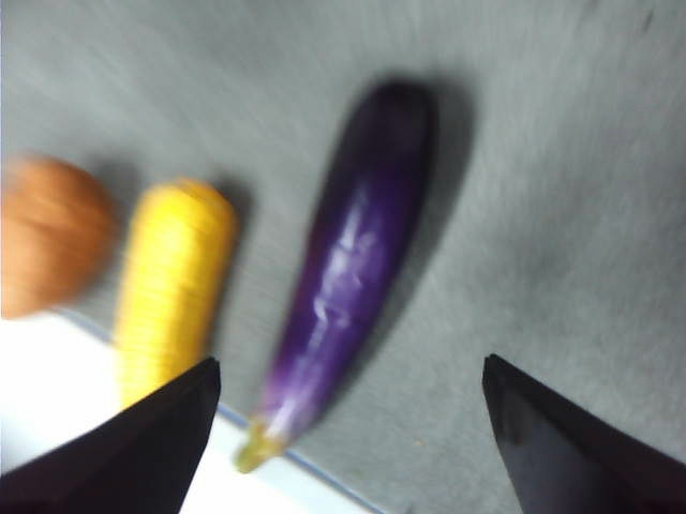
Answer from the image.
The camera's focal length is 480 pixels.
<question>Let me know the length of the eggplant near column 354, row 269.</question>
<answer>It measures roughly 7.0 inches.</answer>
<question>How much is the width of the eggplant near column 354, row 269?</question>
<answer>Around 1.6 inches, I'd say.</answer>
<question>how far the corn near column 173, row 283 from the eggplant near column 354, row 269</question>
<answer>About 3.7 inches, straight-line.</answer>
